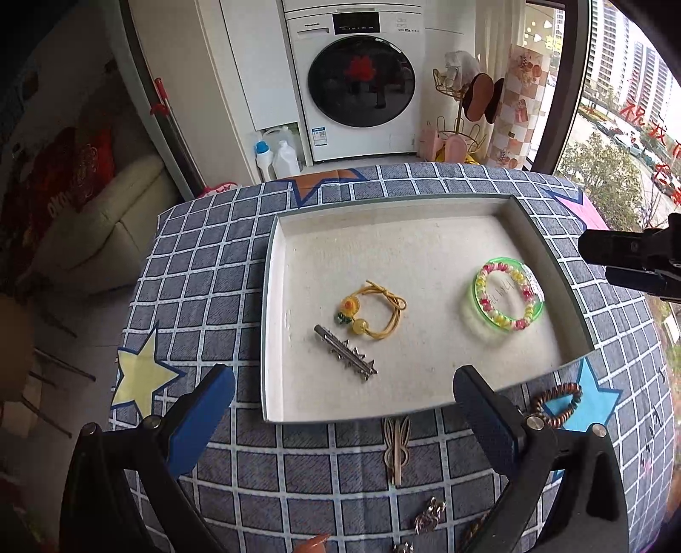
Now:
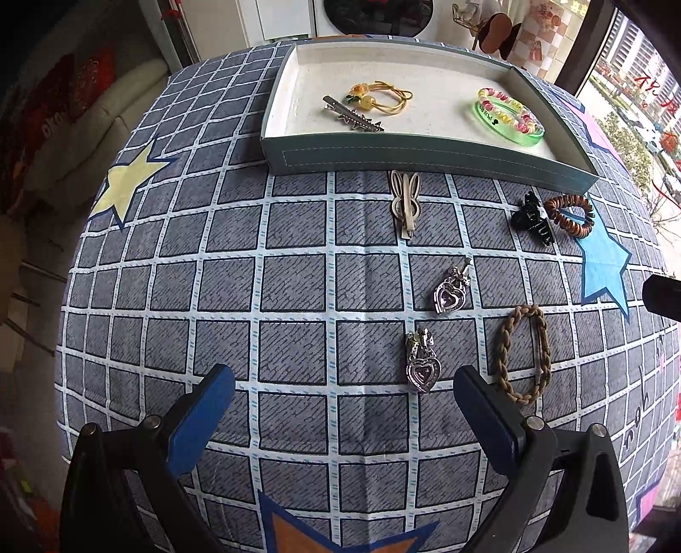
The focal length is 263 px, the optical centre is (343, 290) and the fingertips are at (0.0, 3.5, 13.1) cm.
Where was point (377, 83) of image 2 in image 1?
[368, 285]
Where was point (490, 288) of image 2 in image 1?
[462, 504]
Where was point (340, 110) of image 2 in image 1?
[332, 343]
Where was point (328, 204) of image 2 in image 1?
[331, 459]
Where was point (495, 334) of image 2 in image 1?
[463, 532]
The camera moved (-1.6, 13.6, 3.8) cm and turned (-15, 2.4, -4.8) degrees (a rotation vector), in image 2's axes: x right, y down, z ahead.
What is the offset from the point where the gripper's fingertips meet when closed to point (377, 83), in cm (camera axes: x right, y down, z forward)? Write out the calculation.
Match in image 1: (368, 285)
Lens distortion: too large to triangulate
Depth ≈ 19.8 cm
Right of the camera ≈ 3.3 cm
Down from the camera ≈ -20.4 cm
Offset = (right, down, depth) − fingertips = (3.3, -20.4, 19.8) − (0.0, 3.5, 13.1) = (3.3, -23.9, 6.7) cm
Is that point where the fingertips would close? no
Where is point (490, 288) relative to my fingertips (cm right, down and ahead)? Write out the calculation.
Match in image 1: (462, 504)
Lens distortion: too large to triangulate
Depth ≈ 14.5 cm
Right of the camera ≈ 9.1 cm
Down from the camera ≈ -0.1 cm
Offset = (right, down, depth) − fingertips = (9.1, -0.1, 14.5) − (0.0, 3.5, 13.1) = (9.1, -3.6, 1.4) cm
Is that point where the fingertips would close? no
